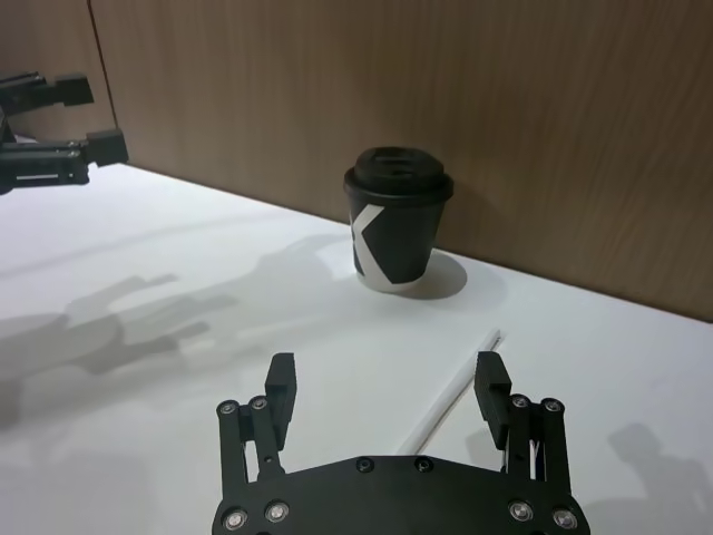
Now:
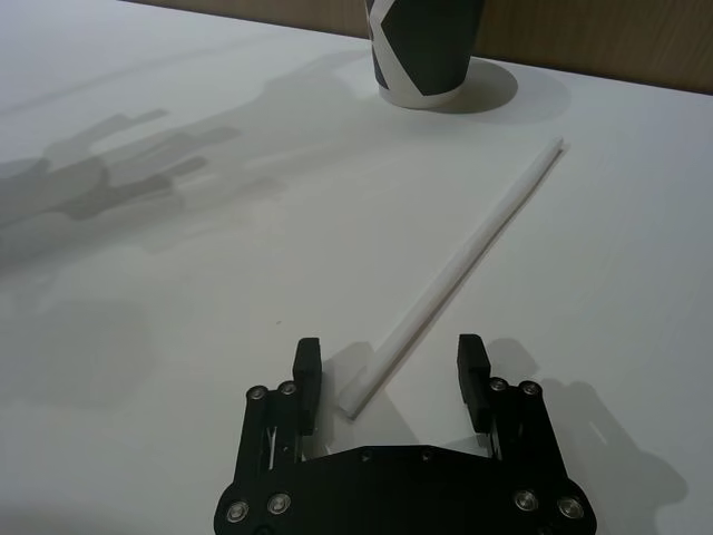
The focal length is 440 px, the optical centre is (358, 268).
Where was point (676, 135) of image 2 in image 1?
[587, 329]
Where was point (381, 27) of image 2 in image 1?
[361, 234]
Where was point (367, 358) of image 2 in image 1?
hidden
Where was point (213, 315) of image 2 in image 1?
[209, 475]
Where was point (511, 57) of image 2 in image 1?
[462, 252]
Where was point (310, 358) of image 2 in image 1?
on the gripper
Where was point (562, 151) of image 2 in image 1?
[500, 338]
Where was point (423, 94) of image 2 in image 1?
[392, 282]
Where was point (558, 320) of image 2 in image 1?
hidden
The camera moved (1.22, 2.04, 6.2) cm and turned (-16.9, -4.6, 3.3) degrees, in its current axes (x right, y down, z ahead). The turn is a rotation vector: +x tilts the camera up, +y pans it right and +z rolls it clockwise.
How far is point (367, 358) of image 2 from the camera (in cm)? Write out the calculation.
In image 1: hidden, so can't triangulate
Estimated depth ≈ 18.9 cm
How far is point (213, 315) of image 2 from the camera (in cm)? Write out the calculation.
In image 1: (209, 475)
Lens distortion: small
Corrected for the turn = (209, 475) rotated by (16.9, 4.6, -3.3) degrees = (266, 336)
Parallax in x = 266 - 213 = 53 px
Pixels from centre = 266 - 358 = -92 px
Depth = (focal length · move right - pixels from centre · move ahead) / parallax = (440 · 1.22 - (-92) · 6.2) / 53 = (536.8 - (-570.4)) / 53 = 1107.2 / 53 = 20.9 cm
